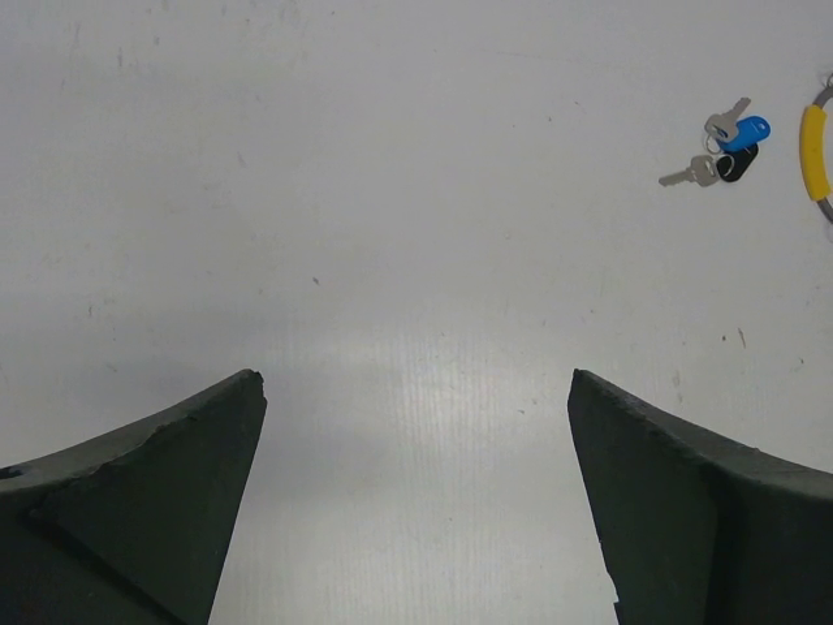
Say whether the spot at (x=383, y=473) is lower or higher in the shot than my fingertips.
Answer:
The spot at (x=383, y=473) is lower in the shot.
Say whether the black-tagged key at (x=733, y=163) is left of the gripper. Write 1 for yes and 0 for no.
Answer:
0
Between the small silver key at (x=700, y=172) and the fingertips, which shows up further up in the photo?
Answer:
The small silver key at (x=700, y=172) is further up in the photo.
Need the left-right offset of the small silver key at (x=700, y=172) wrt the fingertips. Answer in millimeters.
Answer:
Estimate: 218 millimeters right.
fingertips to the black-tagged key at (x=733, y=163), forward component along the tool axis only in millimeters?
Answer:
I'd say 270 millimeters.
